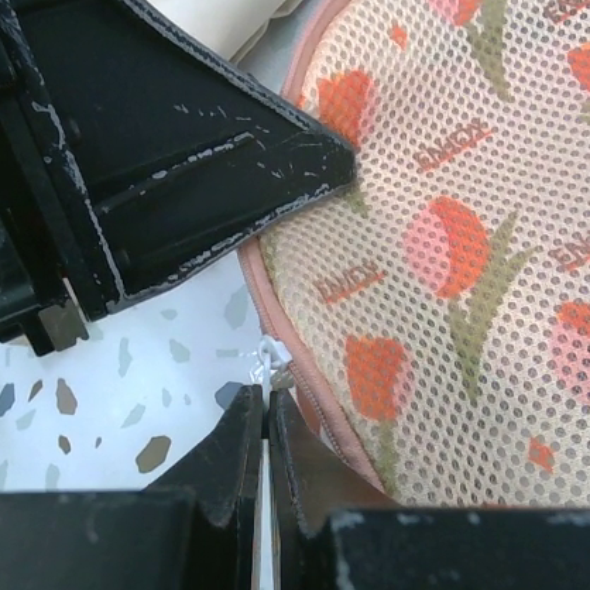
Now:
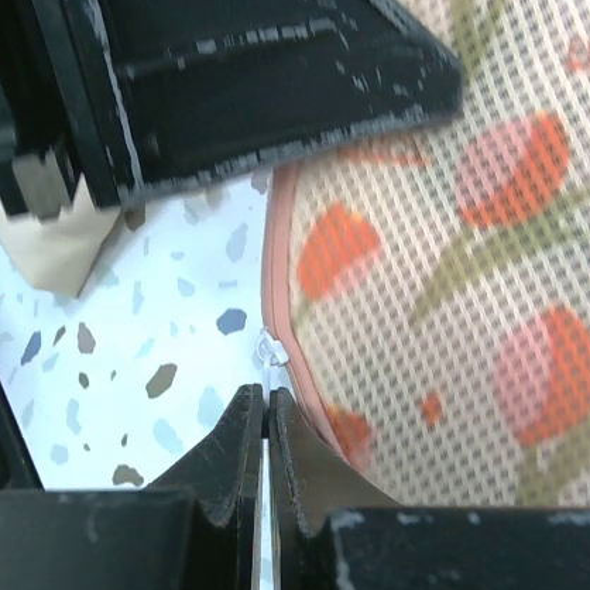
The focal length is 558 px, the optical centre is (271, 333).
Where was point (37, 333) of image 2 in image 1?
[10, 385]
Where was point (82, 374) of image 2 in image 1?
[63, 437]
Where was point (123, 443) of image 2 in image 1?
hidden
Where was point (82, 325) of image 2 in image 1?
[62, 381]
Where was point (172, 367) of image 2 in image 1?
[166, 441]
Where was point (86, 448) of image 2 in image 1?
hidden
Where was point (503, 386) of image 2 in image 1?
hidden
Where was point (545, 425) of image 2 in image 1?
out of view
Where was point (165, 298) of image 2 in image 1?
[156, 361]
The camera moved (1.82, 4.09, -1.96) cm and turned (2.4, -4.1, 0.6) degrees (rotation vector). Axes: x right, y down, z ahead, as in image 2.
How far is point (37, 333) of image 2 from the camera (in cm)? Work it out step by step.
Match in image 1: (10, 385)
Lens distortion: small
Without the rotation = (10, 385) rotated by (-2.4, 4.1, -0.6) degrees = (57, 409)
Parallax in y = 409 - 333 = 76 px
Pixels from centre = 409 - 333 = 76 px
Depth = (focal length · move down - pixels from centre · move ahead) / parallax = (558 · 4.09 - 76 · (-1.96)) / 76 = (2282.22 - (-148.96)) / 76 = 2431.18 / 76 = 32.0 cm
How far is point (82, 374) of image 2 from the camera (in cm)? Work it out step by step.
Match in image 1: (63, 437)
Lens distortion: small
Without the rotation = (63, 437) rotated by (-2.4, 4.1, -0.6) degrees = (107, 461)
Parallax in y = 461 - 374 = 87 px
Pixels from centre = 461 - 333 = 128 px
Depth = (focal length · move down - pixels from centre · move ahead) / parallax = (558 · 4.09 - 128 · (-1.96)) / 87 = (2282.22 - (-250.88)) / 87 = 2533.1 / 87 = 29.1 cm
